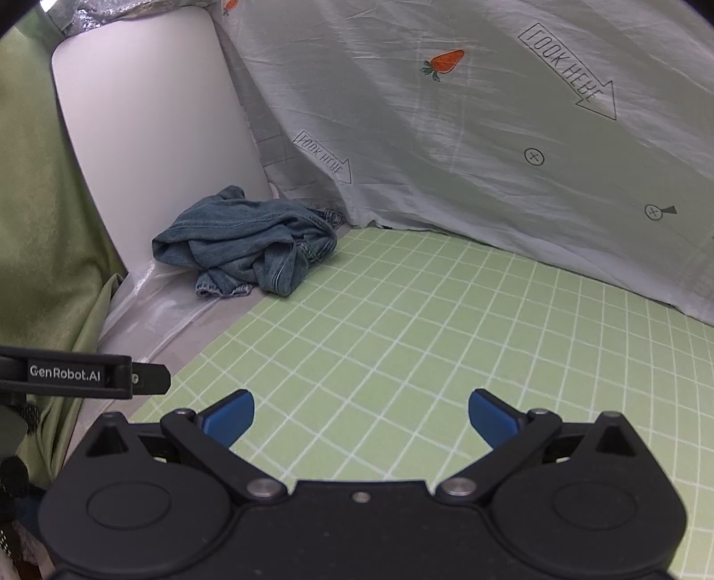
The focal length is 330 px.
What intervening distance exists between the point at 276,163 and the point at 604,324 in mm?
690

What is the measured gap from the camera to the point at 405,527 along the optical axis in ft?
0.15

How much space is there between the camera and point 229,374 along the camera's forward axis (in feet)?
1.20

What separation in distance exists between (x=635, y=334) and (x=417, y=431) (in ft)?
1.01

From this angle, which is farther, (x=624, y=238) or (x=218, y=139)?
(x=218, y=139)

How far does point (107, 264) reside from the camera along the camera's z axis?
1.588ft

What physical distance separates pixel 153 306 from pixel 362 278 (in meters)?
0.37

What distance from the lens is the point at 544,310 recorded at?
37.6 cm

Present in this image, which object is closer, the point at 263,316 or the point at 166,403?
the point at 166,403

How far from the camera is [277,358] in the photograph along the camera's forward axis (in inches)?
14.81

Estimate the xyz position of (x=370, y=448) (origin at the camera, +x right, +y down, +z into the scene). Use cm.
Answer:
(0.5, 12.4, 27.5)

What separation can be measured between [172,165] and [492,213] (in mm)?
588

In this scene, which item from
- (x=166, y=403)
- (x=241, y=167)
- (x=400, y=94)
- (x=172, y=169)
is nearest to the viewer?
(x=166, y=403)

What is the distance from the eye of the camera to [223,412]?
96mm

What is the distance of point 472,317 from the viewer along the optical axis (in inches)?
15.14

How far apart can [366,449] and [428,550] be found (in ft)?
0.82

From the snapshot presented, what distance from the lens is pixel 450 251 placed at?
0.50 meters

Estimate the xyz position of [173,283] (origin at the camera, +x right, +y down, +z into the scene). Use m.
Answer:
(-0.352, -0.046, 0.540)

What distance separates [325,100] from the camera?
51.0 cm

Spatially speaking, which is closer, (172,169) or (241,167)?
(172,169)

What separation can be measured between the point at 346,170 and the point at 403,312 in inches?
13.22

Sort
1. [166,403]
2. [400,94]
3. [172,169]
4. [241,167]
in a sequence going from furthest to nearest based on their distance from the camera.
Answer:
[241,167] → [172,169] → [400,94] → [166,403]

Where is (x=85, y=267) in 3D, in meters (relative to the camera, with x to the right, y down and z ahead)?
(-0.521, -0.077, 0.454)
